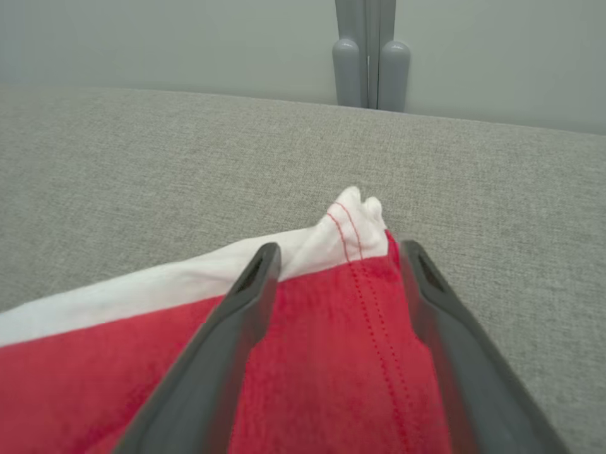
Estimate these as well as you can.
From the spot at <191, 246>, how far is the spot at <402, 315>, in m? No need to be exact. 0.10 m
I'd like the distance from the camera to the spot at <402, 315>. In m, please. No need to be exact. 0.12 m
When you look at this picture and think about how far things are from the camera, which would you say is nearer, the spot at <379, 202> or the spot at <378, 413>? the spot at <378, 413>
